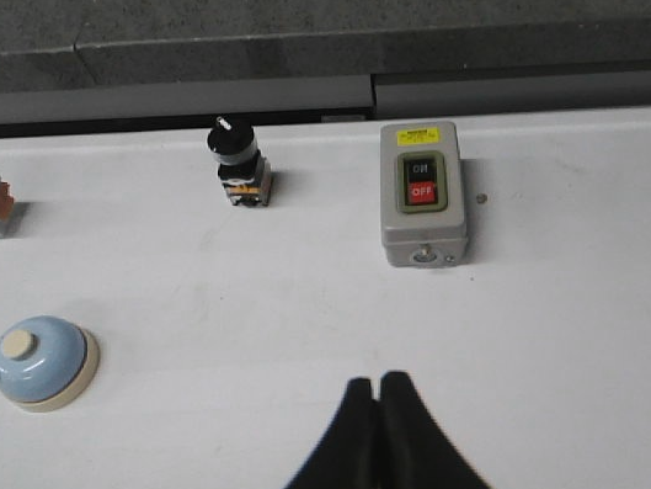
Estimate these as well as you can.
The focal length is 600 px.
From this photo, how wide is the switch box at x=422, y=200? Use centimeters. It's about 5.7 centimeters across.
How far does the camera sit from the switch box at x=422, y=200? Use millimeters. 408 millimeters.
